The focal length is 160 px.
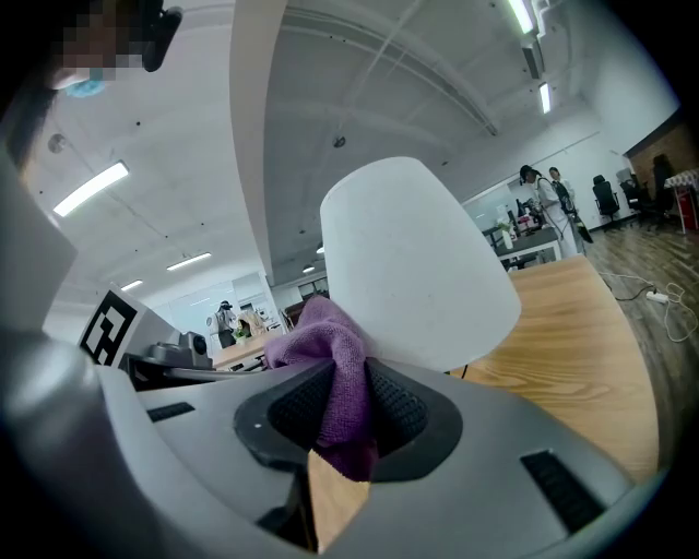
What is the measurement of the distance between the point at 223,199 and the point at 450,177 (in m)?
6.79

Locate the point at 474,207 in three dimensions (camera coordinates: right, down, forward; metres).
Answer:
(4.615, -2.565, 4.896)

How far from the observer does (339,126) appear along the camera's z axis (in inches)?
90.83

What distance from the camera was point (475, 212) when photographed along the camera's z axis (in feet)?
16.20

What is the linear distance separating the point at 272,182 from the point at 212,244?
10.316 feet

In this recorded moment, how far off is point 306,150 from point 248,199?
1989 millimetres

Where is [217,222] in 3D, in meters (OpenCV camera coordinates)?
(-3.540, -1.515, 3.654)

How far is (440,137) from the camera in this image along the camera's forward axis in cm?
313.6

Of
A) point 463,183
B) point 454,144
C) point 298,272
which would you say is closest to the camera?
point 454,144

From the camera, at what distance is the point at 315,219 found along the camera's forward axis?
16.947ft

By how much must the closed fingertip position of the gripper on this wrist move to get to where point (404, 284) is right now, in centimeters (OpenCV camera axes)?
(4.8, -4.8, 1.0)

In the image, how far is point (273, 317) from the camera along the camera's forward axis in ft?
17.18

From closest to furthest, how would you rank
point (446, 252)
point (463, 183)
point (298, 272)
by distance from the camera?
1. point (446, 252)
2. point (463, 183)
3. point (298, 272)

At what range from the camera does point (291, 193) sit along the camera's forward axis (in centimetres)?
369.0

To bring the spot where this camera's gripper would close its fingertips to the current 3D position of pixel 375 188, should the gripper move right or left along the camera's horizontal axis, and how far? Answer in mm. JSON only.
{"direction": "right", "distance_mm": 30}

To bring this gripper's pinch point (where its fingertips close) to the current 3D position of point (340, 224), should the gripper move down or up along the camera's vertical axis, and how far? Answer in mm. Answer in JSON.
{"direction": "up", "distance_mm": 104}

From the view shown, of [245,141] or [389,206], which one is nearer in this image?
[389,206]

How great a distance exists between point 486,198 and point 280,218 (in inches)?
268.78

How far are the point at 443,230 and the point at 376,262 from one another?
2.34 inches

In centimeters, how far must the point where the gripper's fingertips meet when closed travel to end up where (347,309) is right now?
5.1

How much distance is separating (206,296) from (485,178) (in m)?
9.52

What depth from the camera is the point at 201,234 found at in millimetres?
3698

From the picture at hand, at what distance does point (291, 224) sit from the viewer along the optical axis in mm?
4801

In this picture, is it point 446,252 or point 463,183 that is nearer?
point 446,252

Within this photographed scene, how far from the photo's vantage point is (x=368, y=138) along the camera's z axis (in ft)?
9.22

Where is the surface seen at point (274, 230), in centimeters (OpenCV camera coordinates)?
(-224.9, -143.6, 467.7)
